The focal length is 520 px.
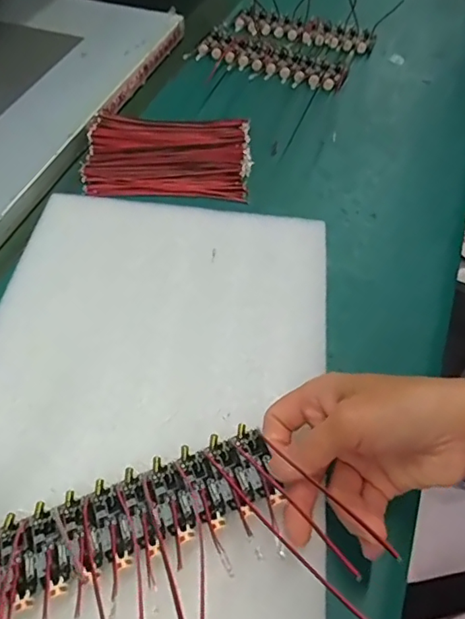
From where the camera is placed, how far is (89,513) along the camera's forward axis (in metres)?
0.26

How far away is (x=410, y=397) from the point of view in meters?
0.24

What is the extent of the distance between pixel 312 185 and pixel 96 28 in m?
0.31

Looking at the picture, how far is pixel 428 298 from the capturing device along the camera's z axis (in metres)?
0.38

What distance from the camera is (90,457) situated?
284mm

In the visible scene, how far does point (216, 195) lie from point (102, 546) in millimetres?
278

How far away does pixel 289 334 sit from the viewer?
1.123ft

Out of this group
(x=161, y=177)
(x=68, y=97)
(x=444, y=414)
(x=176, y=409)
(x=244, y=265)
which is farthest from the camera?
(x=68, y=97)

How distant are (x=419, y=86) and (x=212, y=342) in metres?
0.38

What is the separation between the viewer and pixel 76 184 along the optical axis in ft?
1.40

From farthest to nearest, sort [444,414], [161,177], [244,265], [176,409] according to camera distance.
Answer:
[161,177] > [244,265] > [176,409] > [444,414]

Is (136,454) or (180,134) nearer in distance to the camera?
(136,454)

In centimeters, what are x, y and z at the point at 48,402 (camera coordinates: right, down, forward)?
(-10.8, 5.5, 30.3)

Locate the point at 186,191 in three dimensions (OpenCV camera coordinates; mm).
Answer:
(-38, -99, 430)

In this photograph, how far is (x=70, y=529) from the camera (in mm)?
260

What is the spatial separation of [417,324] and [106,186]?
26.8 centimetres

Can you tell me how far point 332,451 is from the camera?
253 mm

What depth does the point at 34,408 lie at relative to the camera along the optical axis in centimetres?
30.1

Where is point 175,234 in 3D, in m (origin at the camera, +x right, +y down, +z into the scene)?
(-0.043, -0.057, 0.392)

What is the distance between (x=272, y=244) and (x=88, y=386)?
0.554ft

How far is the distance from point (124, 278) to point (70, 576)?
0.19 metres

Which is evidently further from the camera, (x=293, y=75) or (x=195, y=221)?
(x=293, y=75)
